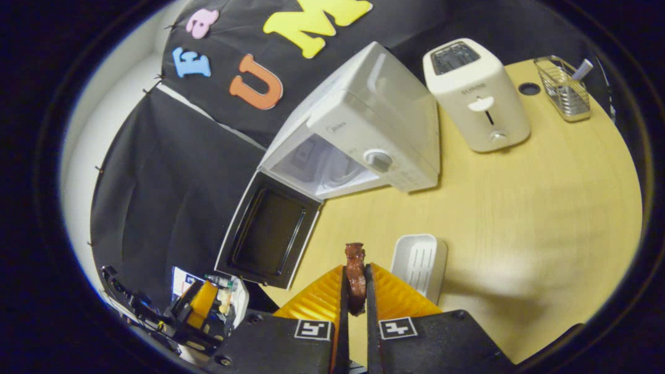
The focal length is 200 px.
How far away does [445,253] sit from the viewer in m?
0.23

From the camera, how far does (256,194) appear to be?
0.51 meters

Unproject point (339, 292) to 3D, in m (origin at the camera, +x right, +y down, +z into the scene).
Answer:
(0.003, 0.066, 0.095)

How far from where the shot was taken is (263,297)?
3.802 ft

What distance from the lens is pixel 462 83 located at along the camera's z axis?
173 millimetres

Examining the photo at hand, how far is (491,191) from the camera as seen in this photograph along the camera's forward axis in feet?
0.73

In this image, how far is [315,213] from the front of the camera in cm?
59.6

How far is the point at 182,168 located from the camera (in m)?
0.98

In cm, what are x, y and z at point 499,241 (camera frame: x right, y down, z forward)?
(21.3, 8.0, 17.7)

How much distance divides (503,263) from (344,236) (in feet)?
1.17

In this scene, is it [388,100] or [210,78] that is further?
[210,78]

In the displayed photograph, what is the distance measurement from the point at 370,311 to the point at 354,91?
0.24 meters

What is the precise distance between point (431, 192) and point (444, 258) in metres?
0.15

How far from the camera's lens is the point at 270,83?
2.440 ft

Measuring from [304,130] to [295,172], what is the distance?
0.873 ft

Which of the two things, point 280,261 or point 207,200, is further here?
point 207,200

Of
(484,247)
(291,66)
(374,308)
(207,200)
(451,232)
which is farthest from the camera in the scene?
(207,200)

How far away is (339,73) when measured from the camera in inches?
12.48

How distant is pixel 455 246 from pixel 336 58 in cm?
71.4

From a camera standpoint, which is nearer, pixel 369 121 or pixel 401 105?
pixel 369 121

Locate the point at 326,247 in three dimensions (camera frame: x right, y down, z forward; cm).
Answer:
(-1.6, 17.9, 49.5)

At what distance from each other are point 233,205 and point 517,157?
128.8 centimetres

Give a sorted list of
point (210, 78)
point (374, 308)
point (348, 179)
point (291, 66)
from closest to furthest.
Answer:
point (374, 308), point (348, 179), point (291, 66), point (210, 78)
